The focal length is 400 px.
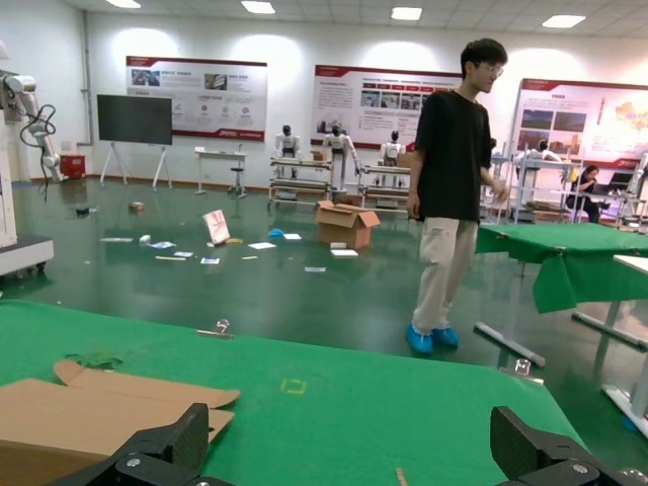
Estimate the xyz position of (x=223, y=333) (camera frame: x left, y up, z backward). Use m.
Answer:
(0.212, -0.181, -0.816)

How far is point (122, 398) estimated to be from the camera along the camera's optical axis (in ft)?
1.856

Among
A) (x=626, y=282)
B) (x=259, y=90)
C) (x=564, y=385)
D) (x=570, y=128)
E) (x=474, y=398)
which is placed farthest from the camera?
(x=259, y=90)

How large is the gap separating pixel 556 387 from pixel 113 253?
11.617 ft

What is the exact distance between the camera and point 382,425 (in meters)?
0.572

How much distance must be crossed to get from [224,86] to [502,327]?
5822mm

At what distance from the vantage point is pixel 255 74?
650.4cm

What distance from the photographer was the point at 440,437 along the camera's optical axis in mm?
555

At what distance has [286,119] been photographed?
21.735 feet

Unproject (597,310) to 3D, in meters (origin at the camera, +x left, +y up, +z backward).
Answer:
(-2.089, -0.498, -3.018)

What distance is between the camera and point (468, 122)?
1.812 m

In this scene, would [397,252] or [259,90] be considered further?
[259,90]

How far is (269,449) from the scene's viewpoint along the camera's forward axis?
20.23 inches

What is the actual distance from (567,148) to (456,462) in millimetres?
6538

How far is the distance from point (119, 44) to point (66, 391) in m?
7.594

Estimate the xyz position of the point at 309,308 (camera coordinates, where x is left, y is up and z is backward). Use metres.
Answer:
(0.118, -0.440, -2.789)

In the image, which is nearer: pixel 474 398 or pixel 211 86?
pixel 474 398

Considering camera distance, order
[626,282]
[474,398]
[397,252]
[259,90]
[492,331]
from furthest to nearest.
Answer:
[259,90] > [397,252] > [492,331] > [626,282] > [474,398]

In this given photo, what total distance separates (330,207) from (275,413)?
3922 mm

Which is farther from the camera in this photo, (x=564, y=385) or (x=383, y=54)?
(x=383, y=54)

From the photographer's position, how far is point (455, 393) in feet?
2.159

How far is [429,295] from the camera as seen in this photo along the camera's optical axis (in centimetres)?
208.5

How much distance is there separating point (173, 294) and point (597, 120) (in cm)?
618.8
